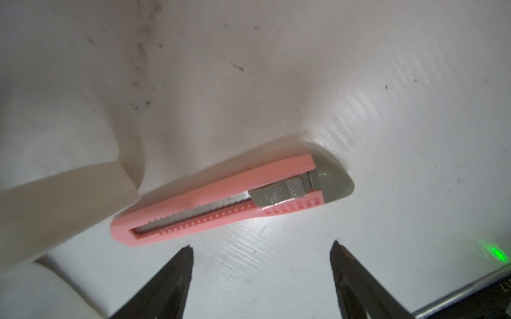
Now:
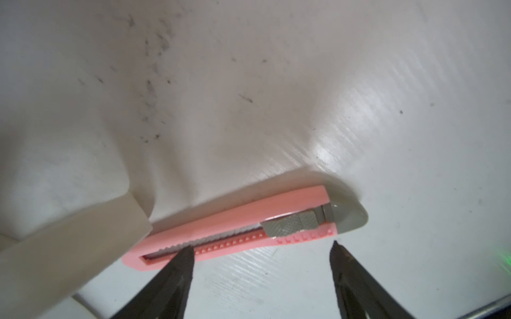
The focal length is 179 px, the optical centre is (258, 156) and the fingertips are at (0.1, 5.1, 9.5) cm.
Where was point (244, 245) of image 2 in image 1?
[232, 216]
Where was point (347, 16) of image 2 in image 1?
out of view
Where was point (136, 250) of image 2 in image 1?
[125, 223]
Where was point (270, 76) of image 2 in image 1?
[261, 45]
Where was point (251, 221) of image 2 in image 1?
[240, 191]
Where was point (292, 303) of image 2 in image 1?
[280, 282]
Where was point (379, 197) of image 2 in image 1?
[365, 172]
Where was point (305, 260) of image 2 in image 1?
[294, 237]
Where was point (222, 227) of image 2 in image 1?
[211, 198]
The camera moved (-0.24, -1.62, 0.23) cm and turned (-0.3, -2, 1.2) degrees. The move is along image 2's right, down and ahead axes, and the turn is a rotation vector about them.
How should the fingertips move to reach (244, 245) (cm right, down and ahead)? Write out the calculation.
Match in image 1: (232, 216)
Lens distortion: small
Corrected for the turn = (232, 216) rotated by (0.3, 2, -1.2) degrees = (240, 215)
Parallax in y = 215 - 245 = -30 px
Pixels from centre = 215 - 156 = 59 px
Depth = (focal length × move down - pixels from centre × move ahead) / parallax = (179 × (-1.62) - 59 × 0.23) / (-30) = (-289.98 - 13.57) / (-30) = -303.55 / (-30) = 10.1 cm
Right of the camera ≈ -0.8 cm
Down from the camera ≈ 4.7 cm
Offset = (right, down, depth) - fingertips = (-0.8, 4.7, 10.1) - (0.1, 5.1, 9.5) = (-0.9, -0.4, 0.6) cm
If I closed now, would that point be between the fingertips? maybe
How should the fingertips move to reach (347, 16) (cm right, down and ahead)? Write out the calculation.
Match in image 1: out of view, so can't triangulate
Depth by eye ≈ 7.5 cm
Right of the camera ≈ 3.7 cm
Down from the camera ≈ -5.5 cm
Offset = (right, down, depth) - fingertips = (3.7, -5.5, 7.5) - (0.1, 5.1, 9.5) = (3.6, -10.6, -2.0) cm
If I closed now, would that point be between the fingertips? no
